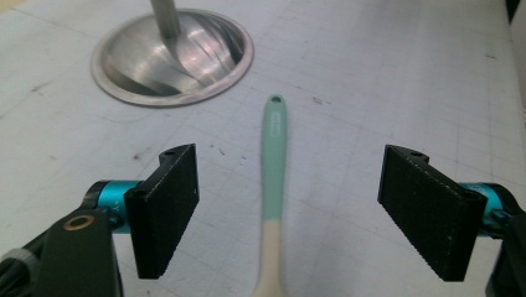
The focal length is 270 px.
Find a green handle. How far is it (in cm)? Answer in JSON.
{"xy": [274, 118], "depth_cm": 21.2}
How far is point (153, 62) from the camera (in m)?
0.236
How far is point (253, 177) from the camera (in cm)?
18.2
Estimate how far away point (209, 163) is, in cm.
18.7
